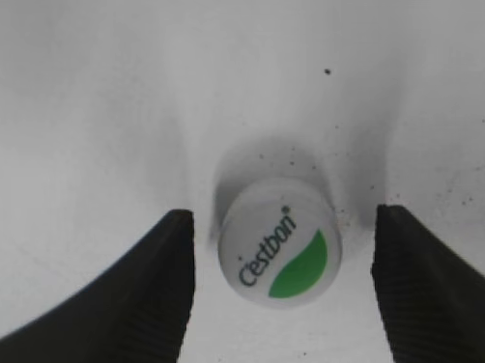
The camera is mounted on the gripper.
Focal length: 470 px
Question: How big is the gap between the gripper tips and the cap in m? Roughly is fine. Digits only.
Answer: 0.01

